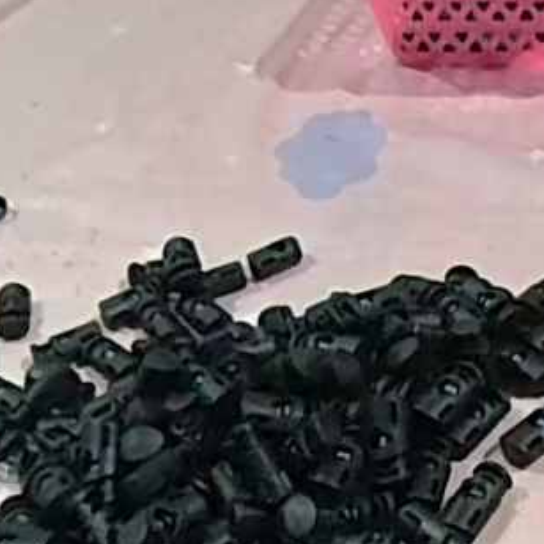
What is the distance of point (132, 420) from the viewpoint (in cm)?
31.4

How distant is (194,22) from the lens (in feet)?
2.177

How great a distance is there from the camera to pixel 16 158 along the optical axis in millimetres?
535

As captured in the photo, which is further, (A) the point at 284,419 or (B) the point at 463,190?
(B) the point at 463,190

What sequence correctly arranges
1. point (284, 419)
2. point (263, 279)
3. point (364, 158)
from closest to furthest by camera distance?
1. point (284, 419)
2. point (263, 279)
3. point (364, 158)

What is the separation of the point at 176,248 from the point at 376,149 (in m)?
0.124

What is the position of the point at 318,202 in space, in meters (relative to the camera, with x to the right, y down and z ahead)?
(0.022, -0.032, 0.458)

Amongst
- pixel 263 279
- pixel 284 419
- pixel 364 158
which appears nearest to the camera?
pixel 284 419

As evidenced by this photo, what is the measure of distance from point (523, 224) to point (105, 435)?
0.659 ft

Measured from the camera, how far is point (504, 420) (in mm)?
325

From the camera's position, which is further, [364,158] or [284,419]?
[364,158]

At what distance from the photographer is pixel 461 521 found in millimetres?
288

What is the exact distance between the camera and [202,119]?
0.541m

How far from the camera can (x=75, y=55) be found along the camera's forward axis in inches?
25.14

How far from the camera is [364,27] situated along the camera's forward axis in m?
0.608

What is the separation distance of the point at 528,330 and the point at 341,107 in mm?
218

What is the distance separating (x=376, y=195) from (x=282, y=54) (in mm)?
169

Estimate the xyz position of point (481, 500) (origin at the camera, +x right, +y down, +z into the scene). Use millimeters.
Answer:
(63, 69, 292)

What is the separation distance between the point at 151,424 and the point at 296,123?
9.83 inches

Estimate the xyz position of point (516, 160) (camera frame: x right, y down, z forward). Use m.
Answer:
(0.113, -0.052, 0.451)

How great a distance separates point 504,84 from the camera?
53.1 cm

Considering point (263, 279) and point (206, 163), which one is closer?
point (263, 279)

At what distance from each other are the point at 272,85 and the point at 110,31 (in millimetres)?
160
